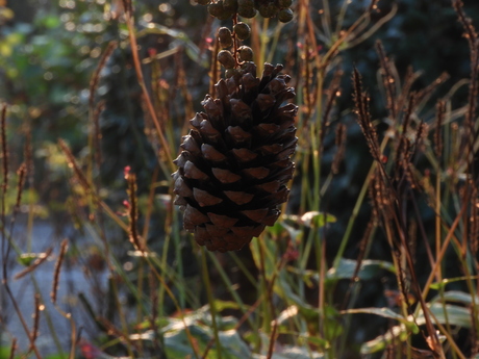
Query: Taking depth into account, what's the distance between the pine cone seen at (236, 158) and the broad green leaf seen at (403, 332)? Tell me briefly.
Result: 41.5 cm
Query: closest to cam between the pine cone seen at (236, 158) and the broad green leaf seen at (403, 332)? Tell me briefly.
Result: The pine cone, by the look of it.
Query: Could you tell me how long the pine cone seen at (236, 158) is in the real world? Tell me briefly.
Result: around 13.5 cm
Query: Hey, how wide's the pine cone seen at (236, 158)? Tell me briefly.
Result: roughly 7.9 cm
